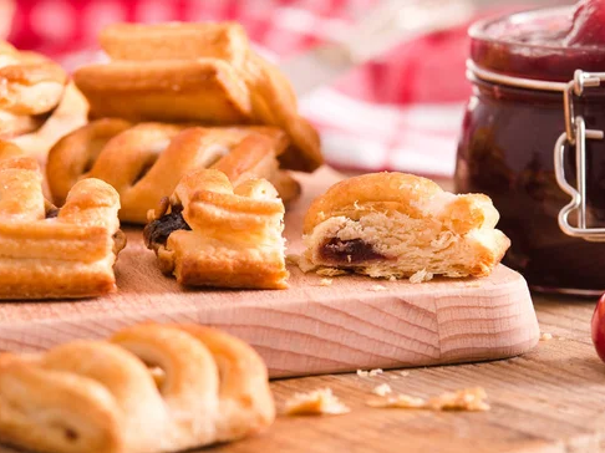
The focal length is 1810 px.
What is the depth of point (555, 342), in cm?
41.3
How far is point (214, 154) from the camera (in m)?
0.463
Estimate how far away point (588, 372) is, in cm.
39.1
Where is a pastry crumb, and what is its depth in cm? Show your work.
Pixel: (315, 403)
Endpoints: (284, 405), (345, 405)
Span in pixels = 345 - 284 = 61 px
Physical span ≈ 1.2 cm
Depth = focal length · physical span / span in pixels = 1810 · 1.2 / 61 = 35.6 cm
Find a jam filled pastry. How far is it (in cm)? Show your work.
Pixel: (196, 82)
Endpoints: (81, 67), (315, 132)
Span in pixels = √((315 - 81)² + (132 - 67)²) = 243 px
Physical span ≈ 6.5 cm
Depth = focal length · physical span / span in pixels = 1810 · 6.5 / 243 = 48.4 cm
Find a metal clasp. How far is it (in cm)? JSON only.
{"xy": [579, 142], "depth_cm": 42.0}
